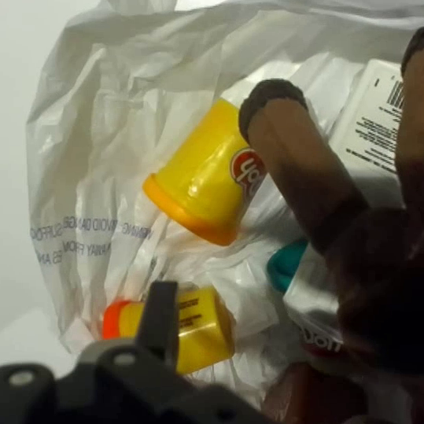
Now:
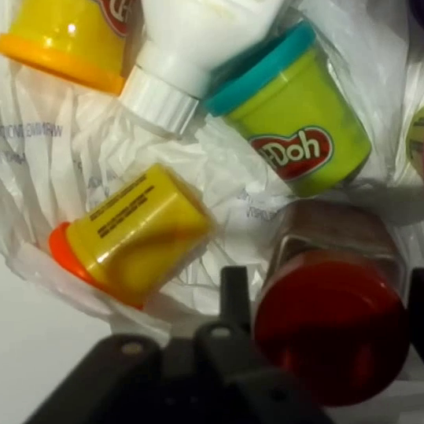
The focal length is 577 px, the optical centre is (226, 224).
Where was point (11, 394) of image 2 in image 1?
hidden
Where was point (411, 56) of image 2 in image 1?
out of view
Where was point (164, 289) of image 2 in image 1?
hidden
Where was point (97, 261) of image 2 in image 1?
hidden
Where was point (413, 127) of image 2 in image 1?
hidden
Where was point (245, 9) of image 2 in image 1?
hidden
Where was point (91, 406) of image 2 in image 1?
on the gripper
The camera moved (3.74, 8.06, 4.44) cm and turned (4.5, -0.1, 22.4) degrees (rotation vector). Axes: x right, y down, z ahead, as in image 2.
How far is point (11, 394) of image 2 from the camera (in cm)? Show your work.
In image 1: hidden, so can't triangulate
Estimated depth ≈ 30.8 cm
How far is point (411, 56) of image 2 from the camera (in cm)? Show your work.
In image 1: out of view, so can't triangulate
Estimated depth ≈ 23.7 cm
